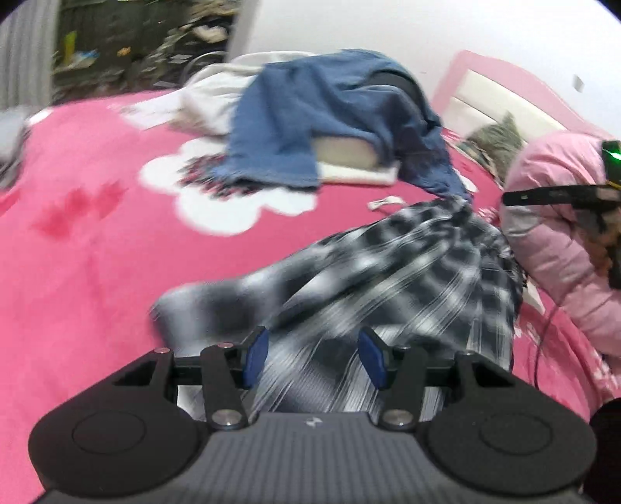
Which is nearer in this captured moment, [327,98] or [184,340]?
[184,340]

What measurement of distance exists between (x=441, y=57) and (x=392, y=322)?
1.649 metres

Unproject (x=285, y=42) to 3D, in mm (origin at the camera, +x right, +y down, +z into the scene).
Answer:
(-155, -1287, 1295)

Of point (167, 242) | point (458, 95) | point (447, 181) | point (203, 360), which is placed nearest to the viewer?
point (203, 360)

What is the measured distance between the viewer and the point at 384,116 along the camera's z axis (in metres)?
0.433

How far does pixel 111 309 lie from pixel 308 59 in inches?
19.81

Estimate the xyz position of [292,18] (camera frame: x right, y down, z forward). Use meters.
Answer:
(-0.111, -1.399, 1.185)

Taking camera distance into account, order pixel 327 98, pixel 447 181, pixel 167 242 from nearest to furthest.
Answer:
pixel 167 242, pixel 327 98, pixel 447 181

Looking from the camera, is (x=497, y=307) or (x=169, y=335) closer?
(x=169, y=335)

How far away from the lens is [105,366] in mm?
151

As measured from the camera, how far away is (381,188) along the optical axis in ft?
1.565

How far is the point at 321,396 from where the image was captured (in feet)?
0.550

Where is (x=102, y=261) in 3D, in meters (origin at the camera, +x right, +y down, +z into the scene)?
(-0.185, -0.005, 0.208)

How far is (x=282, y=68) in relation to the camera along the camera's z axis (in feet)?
1.316

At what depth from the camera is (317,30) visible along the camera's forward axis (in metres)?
1.232

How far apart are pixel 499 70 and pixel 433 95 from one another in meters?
0.420

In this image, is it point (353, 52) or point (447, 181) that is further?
point (447, 181)

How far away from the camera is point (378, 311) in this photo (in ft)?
0.775

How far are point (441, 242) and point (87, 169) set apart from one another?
473 mm

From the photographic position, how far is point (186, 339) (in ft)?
0.558

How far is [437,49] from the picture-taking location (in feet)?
3.751

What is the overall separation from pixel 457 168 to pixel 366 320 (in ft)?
2.580

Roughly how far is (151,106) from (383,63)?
473 mm
